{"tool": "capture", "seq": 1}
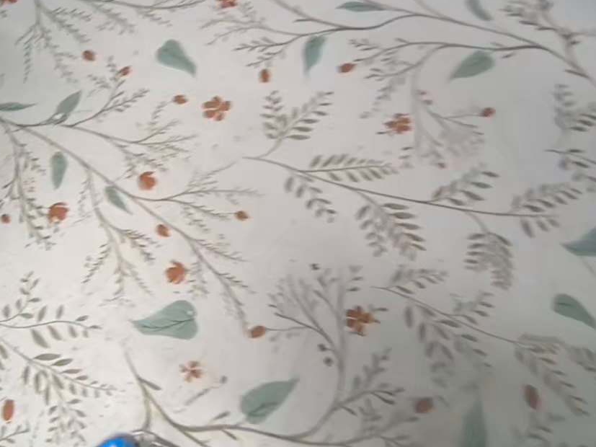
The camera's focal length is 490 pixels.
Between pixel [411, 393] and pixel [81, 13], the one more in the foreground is pixel [411, 393].
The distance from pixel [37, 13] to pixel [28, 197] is 132 millimetres.
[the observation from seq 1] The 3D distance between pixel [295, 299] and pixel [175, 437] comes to 87 millimetres.
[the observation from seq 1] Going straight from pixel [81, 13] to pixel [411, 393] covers 298 millimetres.
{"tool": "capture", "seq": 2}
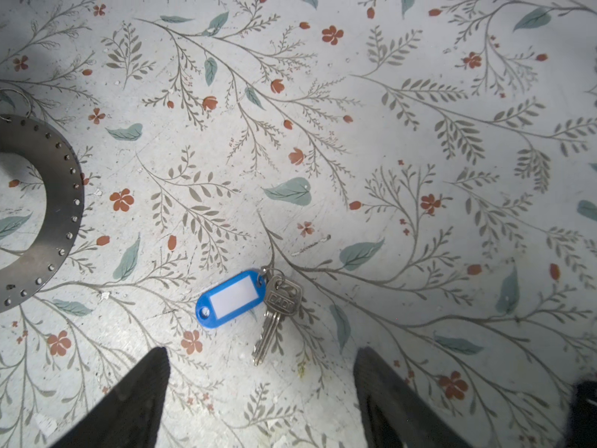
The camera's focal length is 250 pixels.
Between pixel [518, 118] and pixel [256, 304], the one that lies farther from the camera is pixel [518, 118].
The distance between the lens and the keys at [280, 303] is 164 millimetres.
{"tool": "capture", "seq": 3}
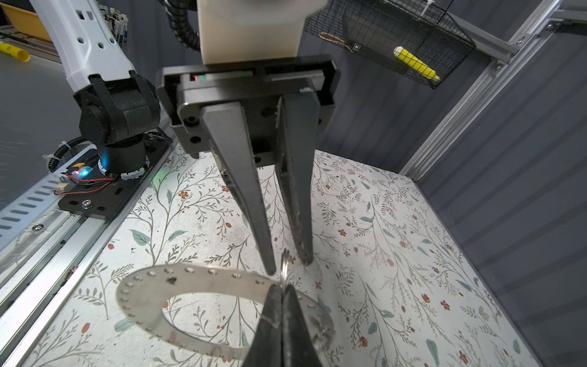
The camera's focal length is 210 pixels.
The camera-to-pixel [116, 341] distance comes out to 212 millimetres.
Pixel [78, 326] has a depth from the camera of 211 millimetres.
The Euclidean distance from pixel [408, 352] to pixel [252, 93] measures 389 millimetres.
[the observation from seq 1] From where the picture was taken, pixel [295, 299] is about 252 millimetres away.
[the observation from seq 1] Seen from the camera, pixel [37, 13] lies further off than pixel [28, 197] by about 53 millimetres.
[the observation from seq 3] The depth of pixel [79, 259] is 256 millimetres.
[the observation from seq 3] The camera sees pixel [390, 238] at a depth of 456 millimetres.
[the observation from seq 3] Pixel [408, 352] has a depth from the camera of 296 millimetres.
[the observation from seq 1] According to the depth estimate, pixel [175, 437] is 220 millimetres from the camera.
